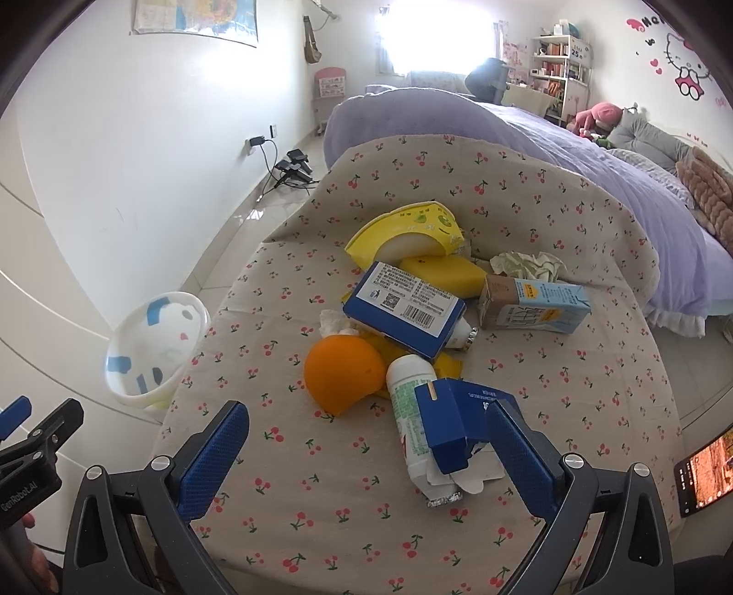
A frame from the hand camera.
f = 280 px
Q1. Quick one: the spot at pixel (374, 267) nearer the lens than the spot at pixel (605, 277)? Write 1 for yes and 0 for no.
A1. 1

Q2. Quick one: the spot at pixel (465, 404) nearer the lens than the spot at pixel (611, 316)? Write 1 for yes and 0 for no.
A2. 1

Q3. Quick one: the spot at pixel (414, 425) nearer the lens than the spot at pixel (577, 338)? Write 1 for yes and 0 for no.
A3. 1

